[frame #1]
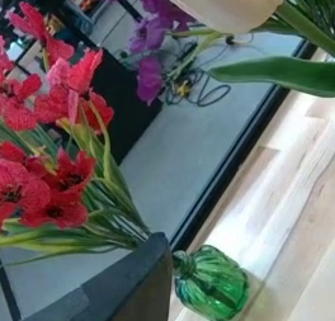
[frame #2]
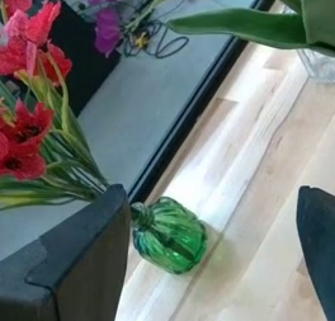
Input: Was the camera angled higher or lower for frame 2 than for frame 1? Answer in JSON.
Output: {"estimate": "lower"}
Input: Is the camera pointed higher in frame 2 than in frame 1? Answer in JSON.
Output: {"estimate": "no"}
